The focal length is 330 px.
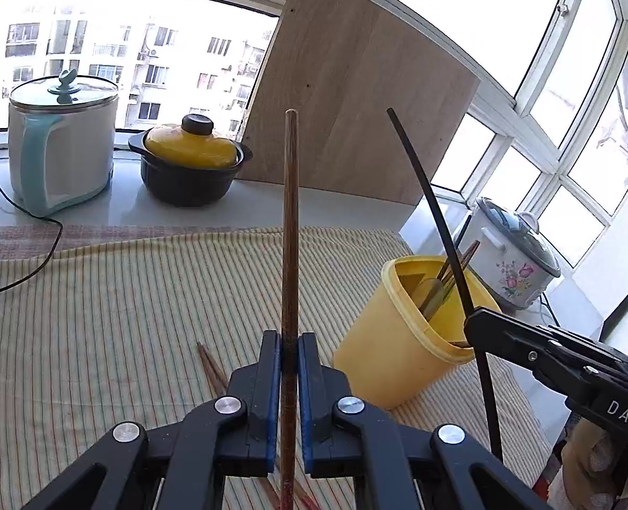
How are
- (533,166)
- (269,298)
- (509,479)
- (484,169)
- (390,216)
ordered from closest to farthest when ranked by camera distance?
1. (509,479)
2. (269,298)
3. (390,216)
4. (484,169)
5. (533,166)

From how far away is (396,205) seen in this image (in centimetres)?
82.2

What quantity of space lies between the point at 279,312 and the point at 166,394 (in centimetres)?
16.6

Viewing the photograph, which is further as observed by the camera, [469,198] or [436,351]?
[469,198]

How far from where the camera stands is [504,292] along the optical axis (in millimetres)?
606

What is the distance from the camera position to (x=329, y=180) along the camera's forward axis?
2.257ft

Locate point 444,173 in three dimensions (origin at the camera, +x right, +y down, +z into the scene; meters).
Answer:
(0.463, -0.286, 1.061)

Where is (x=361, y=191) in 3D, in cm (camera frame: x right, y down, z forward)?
(11.3, -14.8, 75.3)

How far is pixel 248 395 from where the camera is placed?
0.083m

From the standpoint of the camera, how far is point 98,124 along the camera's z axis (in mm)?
319

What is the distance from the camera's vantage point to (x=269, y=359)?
9.9 cm

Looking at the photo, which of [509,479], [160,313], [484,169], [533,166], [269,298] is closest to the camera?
[509,479]

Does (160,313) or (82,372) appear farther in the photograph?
(160,313)

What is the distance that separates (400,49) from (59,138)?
60.4cm

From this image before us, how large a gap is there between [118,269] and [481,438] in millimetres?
499

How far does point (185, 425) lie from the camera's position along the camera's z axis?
0.067m

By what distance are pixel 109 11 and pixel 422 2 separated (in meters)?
0.671

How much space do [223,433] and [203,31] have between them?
0.614 meters

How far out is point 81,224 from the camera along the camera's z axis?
0.340 meters

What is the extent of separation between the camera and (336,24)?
462 mm

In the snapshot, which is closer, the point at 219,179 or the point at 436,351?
the point at 436,351

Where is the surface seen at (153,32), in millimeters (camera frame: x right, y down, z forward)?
(-266, -390, 416)

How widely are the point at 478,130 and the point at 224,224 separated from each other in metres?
0.946
